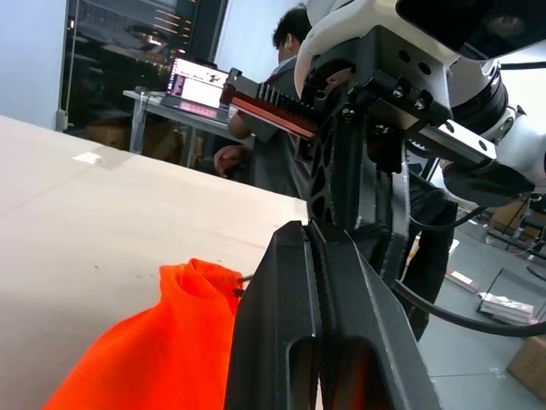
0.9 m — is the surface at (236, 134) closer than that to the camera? Nope.
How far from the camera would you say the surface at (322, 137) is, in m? Along the camera's viewing axis, the surface at (322, 137) is 0.135 m out.
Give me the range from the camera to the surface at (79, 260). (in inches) The surface at (79, 260) has a depth from the camera of 11.3 in.
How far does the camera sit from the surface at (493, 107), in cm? The surface at (493, 107) is at a depth of 22.3 cm.
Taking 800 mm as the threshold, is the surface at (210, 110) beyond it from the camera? Yep.
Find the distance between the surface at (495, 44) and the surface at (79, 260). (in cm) The surface at (495, 44) and the surface at (79, 260) are 31.5 cm apart.
